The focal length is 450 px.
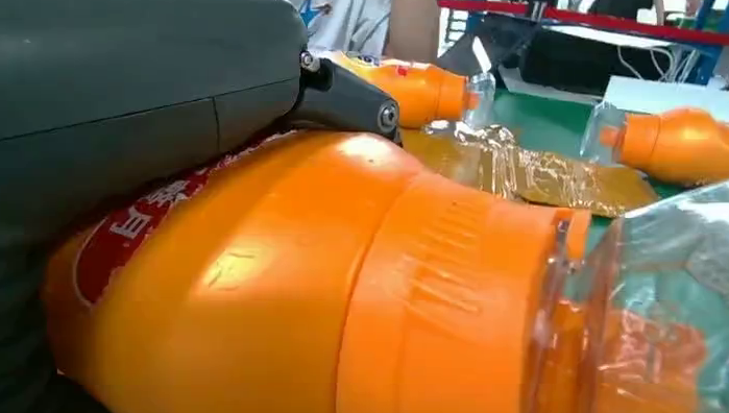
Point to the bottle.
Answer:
(323, 296)

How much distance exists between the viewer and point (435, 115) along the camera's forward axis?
1.628 ft

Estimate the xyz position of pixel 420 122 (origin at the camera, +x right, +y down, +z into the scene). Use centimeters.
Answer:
(6.2, -9.3, 49.9)

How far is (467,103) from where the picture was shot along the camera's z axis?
1.614 ft

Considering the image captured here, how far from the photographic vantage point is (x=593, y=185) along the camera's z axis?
0.41 meters

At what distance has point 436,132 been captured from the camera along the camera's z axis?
0.50m

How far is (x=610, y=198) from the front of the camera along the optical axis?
1.264 feet

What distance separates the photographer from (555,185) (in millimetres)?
400

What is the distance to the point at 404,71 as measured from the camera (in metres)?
0.48

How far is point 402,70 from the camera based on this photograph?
19.13 inches

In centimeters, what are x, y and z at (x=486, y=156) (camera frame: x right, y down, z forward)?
(12.2, -5.0, 45.2)
